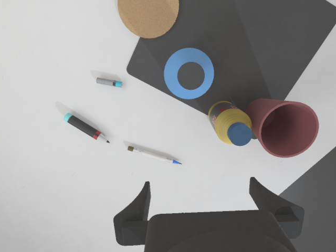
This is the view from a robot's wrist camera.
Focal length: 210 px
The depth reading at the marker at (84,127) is 39.4 cm.
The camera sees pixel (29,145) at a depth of 42.6 cm.
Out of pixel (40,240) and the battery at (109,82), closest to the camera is the battery at (109,82).
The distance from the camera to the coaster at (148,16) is 34.6 cm.
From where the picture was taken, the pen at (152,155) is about 41.1 cm away.
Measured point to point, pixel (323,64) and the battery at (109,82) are 37.2 cm apart.
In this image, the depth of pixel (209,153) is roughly 41.3 cm.
